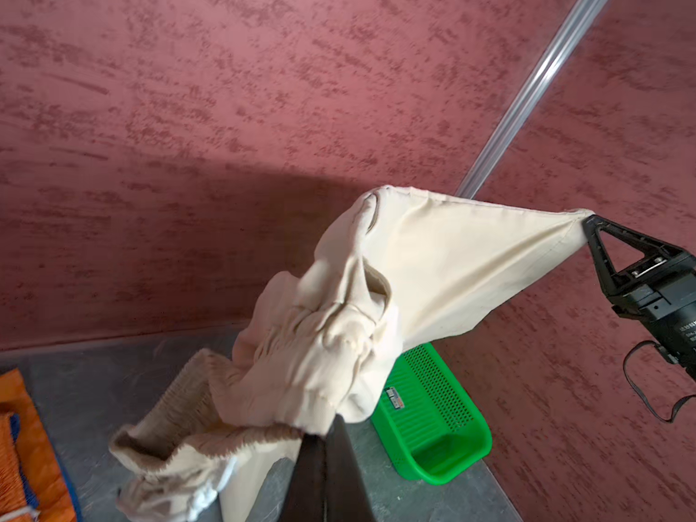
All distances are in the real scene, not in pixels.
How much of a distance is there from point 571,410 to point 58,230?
1029 millimetres

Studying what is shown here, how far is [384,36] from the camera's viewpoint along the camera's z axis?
49.7 centimetres

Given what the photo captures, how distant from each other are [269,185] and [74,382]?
0.488 metres

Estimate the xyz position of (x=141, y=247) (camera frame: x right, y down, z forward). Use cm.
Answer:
(-37.1, -2.3, 52.5)

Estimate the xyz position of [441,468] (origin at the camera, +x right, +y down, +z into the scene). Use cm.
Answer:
(18.8, 39.6, 65.4)

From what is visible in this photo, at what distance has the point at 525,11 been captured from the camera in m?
0.616

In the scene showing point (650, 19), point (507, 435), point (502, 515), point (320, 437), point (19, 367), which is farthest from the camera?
point (507, 435)

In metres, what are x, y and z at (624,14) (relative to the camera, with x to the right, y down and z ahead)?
(0.547, -0.461, 0.652)

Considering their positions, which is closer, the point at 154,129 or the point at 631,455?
the point at 154,129

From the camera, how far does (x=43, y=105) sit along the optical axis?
34.7 centimetres

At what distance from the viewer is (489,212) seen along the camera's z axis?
0.962 ft

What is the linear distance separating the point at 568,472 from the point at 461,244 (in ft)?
2.376

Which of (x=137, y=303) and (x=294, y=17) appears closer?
(x=294, y=17)

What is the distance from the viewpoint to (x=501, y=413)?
0.832 meters

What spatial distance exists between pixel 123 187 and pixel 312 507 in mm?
535

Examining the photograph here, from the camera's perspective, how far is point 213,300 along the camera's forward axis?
697 millimetres

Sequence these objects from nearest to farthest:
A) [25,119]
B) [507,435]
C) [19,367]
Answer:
[25,119]
[19,367]
[507,435]

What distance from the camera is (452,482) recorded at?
72.6 cm

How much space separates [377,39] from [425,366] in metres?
0.729

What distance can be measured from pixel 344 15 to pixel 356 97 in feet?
0.386

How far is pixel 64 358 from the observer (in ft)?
1.794

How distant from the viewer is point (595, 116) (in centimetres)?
68.5
